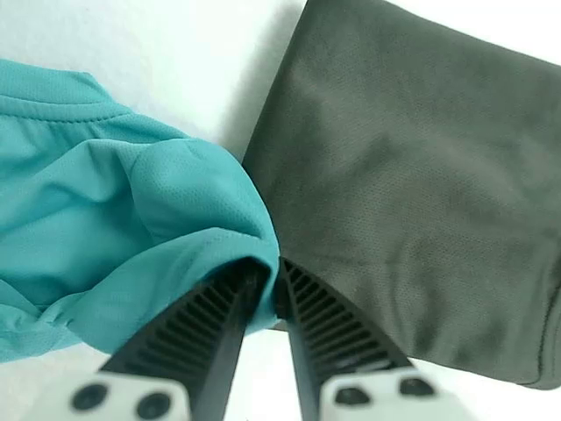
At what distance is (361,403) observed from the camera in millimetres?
72

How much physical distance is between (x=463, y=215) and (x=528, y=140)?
0.05 m

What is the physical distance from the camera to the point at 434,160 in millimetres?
178

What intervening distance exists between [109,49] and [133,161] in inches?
2.75

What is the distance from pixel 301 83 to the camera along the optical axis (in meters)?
0.17

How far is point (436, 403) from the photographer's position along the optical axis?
7.0 centimetres

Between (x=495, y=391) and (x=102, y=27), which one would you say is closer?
(x=102, y=27)

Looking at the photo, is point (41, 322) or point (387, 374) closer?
point (387, 374)

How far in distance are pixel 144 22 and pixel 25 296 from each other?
13.2cm

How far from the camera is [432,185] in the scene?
0.582 feet

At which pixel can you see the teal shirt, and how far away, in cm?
(105, 202), 16.9 cm

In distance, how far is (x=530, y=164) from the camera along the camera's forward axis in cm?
18.7

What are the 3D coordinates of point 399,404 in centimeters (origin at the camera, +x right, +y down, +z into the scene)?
(1.9, 3.4, 7.0)

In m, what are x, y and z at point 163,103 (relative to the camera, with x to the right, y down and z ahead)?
(-0.061, -0.052, 0.191)

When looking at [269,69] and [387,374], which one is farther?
[269,69]

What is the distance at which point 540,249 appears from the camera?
0.19 metres

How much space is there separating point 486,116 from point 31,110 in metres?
0.20

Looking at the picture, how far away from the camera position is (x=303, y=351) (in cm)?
8.9

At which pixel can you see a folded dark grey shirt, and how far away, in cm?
(412, 193), 17.5 cm
